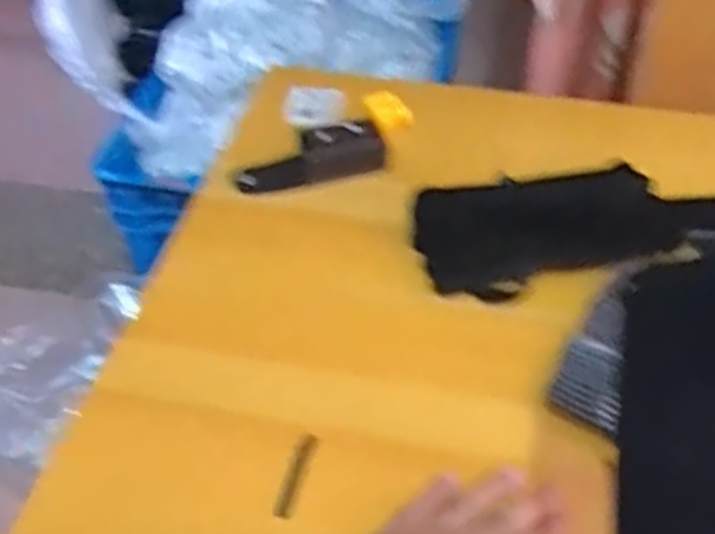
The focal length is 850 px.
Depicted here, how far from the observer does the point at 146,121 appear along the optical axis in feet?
3.76

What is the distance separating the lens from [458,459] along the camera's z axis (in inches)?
22.20

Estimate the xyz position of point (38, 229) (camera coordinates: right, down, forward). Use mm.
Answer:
(-551, -64, 1506)

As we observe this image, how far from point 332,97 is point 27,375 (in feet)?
1.73

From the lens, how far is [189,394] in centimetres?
59.2

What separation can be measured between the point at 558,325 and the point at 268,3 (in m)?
0.65

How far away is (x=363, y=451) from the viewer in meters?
0.57

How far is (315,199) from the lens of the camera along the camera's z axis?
2.407 ft

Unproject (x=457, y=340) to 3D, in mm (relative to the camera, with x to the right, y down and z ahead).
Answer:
(75, 55, 633)

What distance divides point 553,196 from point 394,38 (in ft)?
1.83

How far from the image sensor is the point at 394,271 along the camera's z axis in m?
0.68

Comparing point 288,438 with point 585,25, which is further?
point 585,25

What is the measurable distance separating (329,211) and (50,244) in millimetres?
897

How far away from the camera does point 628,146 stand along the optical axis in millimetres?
747

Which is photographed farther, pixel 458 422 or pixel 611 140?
pixel 611 140

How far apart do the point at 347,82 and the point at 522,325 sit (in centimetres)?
34.7

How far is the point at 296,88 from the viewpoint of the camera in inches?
32.77

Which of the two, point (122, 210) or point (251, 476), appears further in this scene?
point (122, 210)

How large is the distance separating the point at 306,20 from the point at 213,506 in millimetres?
724

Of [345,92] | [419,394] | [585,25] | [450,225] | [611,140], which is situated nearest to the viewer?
[419,394]

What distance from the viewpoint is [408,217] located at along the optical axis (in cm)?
70.3

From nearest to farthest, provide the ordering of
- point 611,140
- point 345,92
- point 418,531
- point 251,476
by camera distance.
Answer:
point 418,531 < point 251,476 < point 611,140 < point 345,92

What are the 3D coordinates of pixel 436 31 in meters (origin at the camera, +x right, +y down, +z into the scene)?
(0.120, -0.356, 1.297)
